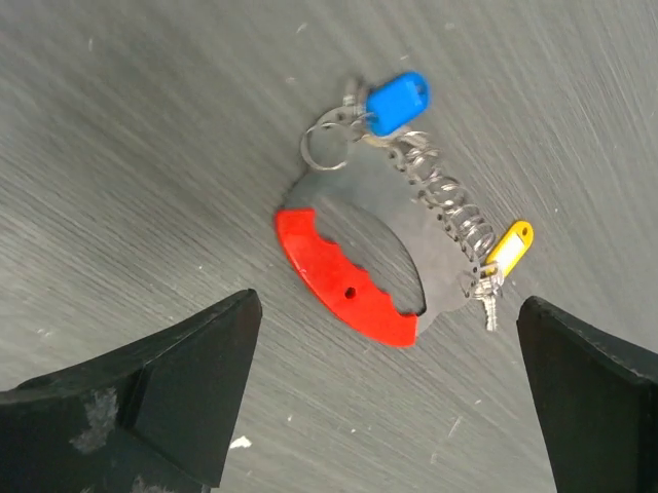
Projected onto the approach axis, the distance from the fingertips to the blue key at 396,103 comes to 12cm.
